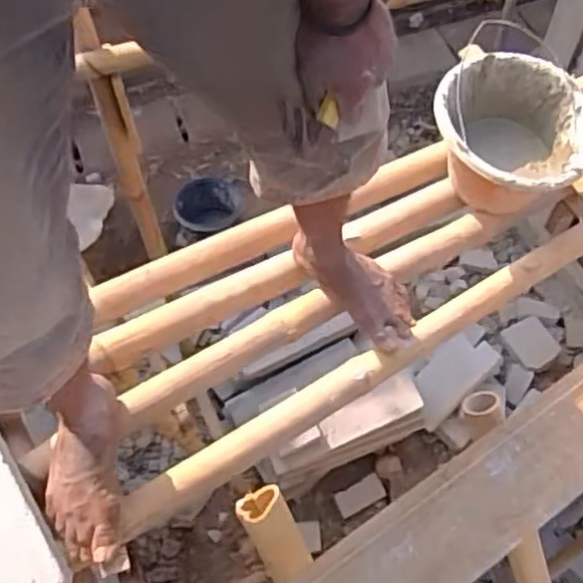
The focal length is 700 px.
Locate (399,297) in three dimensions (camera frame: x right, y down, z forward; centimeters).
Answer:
(17.9, 0.9, 113.6)

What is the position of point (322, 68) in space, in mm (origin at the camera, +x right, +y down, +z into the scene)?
(30, -204, 634)

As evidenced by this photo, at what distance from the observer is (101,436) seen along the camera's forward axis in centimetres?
96.8

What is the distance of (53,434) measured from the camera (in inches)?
40.75

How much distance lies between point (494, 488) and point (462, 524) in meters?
0.06

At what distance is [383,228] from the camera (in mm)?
1232

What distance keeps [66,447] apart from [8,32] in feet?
2.00

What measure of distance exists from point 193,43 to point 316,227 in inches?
18.02

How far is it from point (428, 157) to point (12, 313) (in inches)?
32.42

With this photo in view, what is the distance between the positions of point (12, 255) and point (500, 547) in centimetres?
54.1

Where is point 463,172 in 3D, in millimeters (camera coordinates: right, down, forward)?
(302, -207, 1191)

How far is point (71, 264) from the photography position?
67.2cm

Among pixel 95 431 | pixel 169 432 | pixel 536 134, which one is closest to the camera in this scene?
pixel 95 431

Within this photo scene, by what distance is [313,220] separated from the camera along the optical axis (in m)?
1.05

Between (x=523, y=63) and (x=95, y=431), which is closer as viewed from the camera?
(x=95, y=431)

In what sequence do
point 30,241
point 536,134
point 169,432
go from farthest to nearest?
point 169,432
point 536,134
point 30,241

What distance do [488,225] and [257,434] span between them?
54.0 cm

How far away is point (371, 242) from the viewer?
48.43 inches

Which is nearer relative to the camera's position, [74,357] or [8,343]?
[8,343]

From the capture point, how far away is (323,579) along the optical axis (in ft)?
2.37

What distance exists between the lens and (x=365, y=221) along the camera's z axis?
1231 millimetres

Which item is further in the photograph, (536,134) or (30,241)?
(536,134)

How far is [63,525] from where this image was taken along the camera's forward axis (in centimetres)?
97.1
